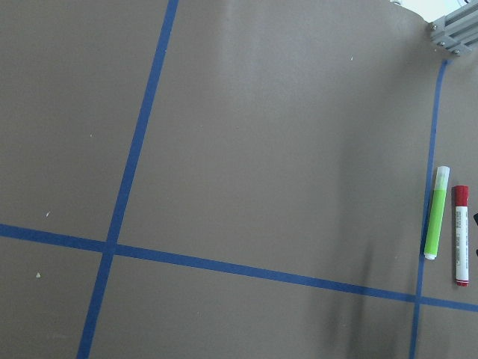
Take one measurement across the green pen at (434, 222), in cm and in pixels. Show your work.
Actual size ~ 13.7 cm
Edge pixels: (429, 259), (443, 166)
Size in the image = sqrt((443 - 429)**2 + (259 - 166)**2) = 94 px
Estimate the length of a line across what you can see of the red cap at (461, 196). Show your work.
Actual size ~ 3.0 cm
Edge pixels: (461, 185), (461, 206)
Size in the image = 206 - 185 = 21 px
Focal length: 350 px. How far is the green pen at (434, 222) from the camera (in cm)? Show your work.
Distance from the camera = focal length * actual size / size in the image = 350 * 13.7 / 94 = 51.0 cm
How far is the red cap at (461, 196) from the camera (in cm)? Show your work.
Distance from the camera = focal length * actual size / size in the image = 350 * 3.0 / 21 = 50.0 cm
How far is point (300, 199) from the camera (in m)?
0.411
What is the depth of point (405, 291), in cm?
46.1
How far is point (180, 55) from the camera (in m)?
0.369
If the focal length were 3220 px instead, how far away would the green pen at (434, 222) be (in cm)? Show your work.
Distance from the camera = focal length * actual size / size in the image = 3220 * 13.7 / 94 = 469.3 cm
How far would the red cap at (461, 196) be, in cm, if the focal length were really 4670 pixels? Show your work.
Distance from the camera = focal length * actual size / size in the image = 4670 * 3.0 / 21 = 667.1 cm
